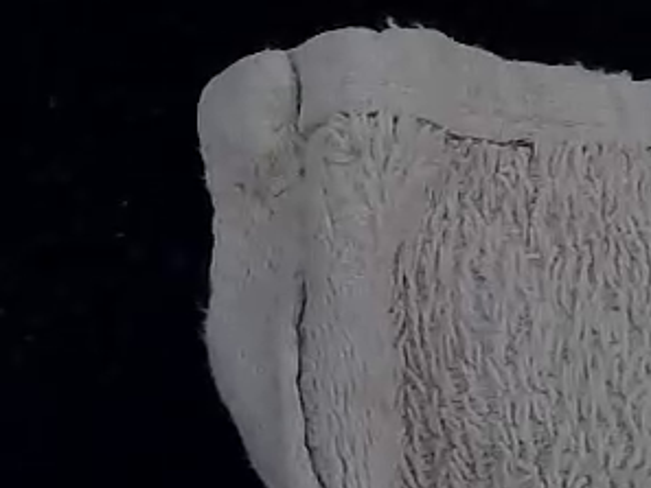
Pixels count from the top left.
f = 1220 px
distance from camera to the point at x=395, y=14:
135 millimetres.
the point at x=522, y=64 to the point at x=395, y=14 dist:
15 millimetres.
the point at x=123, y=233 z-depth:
122 millimetres.
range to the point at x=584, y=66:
135 millimetres.
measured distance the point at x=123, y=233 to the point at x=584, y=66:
55 millimetres.
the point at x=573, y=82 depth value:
135 millimetres.
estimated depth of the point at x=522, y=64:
135 millimetres.
